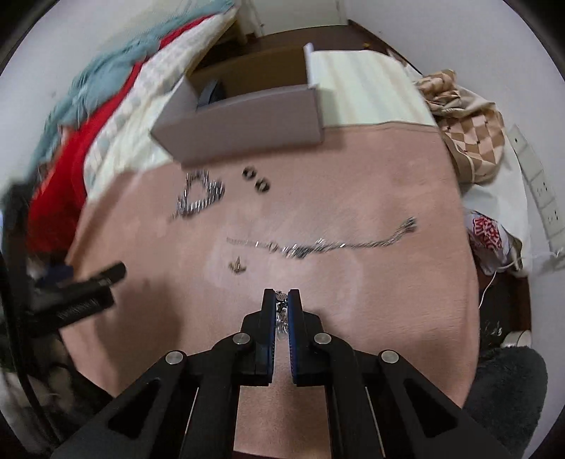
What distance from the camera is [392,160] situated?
0.182 meters

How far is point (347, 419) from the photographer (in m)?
0.038

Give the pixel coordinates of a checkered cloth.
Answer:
(473, 131)

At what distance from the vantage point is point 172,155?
235mm

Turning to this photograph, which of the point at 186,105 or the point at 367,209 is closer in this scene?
the point at 367,209

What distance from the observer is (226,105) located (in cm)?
16.8

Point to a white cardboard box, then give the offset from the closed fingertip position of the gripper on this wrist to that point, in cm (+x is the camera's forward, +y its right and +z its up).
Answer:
(247, 124), offset (6.3, -3.4, 15.1)

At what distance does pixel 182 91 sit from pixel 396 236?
1.013 feet

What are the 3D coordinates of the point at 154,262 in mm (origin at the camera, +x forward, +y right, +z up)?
(206, -136, -24)

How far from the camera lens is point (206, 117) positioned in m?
0.180

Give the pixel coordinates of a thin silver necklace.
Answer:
(318,245)

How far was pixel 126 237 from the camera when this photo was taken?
23.2 centimetres

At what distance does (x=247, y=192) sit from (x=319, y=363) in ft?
0.566

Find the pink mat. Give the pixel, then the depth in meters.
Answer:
[371,282], 0.151 meters

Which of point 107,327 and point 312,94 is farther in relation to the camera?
point 107,327

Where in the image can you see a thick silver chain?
(200, 198)

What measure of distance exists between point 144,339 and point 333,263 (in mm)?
204

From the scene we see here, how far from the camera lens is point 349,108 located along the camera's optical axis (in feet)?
0.715

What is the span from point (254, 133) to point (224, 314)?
17.6cm

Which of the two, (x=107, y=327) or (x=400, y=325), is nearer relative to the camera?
(x=400, y=325)

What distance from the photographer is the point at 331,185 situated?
18.7cm

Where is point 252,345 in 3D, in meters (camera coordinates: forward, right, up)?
(0.071, -0.010, -0.038)
